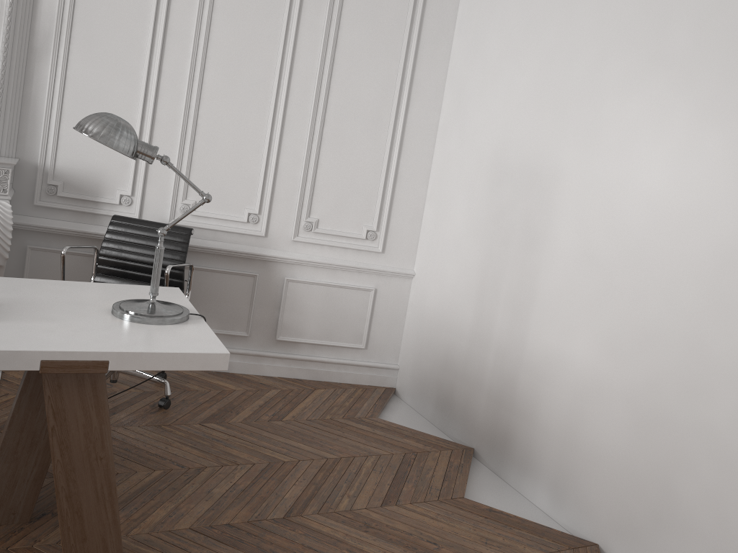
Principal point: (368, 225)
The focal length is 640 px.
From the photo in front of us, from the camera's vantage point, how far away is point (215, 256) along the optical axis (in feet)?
13.0

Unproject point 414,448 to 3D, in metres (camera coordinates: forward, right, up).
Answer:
(3.34, 0.24, -1.18)

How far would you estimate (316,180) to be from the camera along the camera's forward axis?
402 centimetres

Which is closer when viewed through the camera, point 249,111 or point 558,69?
point 558,69

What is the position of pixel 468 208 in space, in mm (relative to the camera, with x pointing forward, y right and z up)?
(3749, 583, 96)

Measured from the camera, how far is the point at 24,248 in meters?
3.73

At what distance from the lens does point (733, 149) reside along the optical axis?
234 cm

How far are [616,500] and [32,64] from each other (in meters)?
3.73

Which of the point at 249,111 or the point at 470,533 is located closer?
the point at 470,533

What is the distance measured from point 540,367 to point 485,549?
907 mm

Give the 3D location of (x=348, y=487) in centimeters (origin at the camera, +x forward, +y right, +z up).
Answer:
(282, -9, -116)

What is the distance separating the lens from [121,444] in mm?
2871

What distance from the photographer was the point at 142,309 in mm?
2257

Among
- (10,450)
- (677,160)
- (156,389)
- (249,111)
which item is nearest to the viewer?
(10,450)

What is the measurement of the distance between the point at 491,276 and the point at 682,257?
3.81ft

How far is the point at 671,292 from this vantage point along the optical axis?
2.51 metres

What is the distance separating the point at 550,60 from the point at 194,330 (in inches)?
87.3

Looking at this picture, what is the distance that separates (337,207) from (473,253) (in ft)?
3.07

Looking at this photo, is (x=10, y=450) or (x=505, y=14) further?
(x=505, y=14)

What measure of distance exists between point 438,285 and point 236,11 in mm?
2060

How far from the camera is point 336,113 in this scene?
399 centimetres

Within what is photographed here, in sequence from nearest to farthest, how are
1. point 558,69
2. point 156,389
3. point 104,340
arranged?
1. point 104,340
2. point 558,69
3. point 156,389

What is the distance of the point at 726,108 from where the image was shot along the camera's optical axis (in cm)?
239
